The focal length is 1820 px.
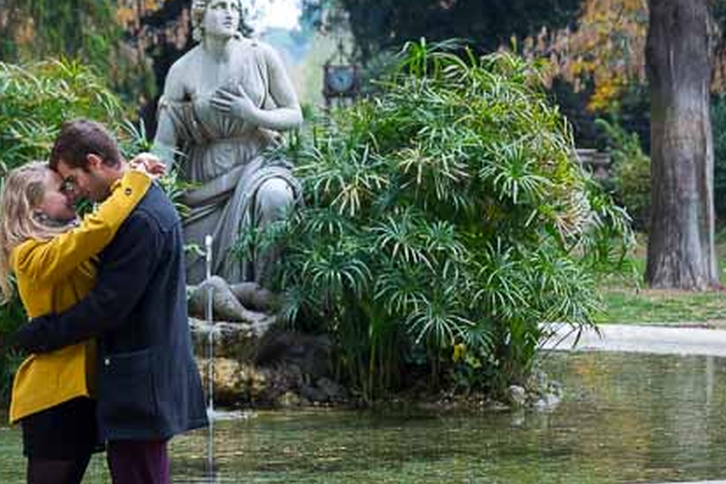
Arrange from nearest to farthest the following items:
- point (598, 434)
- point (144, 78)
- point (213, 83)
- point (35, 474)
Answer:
point (35, 474) → point (598, 434) → point (213, 83) → point (144, 78)

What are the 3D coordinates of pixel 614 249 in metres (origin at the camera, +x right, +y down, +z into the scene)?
(1.20, 0.04, 8.94)

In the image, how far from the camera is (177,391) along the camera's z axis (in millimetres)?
4810

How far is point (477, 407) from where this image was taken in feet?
27.1

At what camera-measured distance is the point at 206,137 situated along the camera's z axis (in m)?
8.99

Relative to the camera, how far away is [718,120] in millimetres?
34224

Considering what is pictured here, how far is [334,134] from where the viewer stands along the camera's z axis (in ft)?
28.1

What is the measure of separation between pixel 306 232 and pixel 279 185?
378 mm

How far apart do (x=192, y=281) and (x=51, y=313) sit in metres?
3.91

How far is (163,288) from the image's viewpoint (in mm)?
4823

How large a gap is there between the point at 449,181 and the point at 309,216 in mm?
662

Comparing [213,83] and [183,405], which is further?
[213,83]

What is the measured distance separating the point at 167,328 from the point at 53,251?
365mm

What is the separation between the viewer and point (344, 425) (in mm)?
7674

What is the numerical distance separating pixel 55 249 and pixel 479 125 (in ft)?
12.2

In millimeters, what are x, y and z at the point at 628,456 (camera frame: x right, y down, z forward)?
(942, 765, 6680)

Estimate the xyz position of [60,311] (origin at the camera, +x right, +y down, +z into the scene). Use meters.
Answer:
(-0.81, 0.19, 4.84)

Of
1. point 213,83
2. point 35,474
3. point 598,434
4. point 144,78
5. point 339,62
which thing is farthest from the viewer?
point 339,62

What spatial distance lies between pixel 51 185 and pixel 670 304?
13.6 meters

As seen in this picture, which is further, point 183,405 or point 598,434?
point 598,434

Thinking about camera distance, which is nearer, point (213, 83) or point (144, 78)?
point (213, 83)

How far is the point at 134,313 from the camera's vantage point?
479 cm

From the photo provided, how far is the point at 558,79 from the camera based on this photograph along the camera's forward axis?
39.8 m
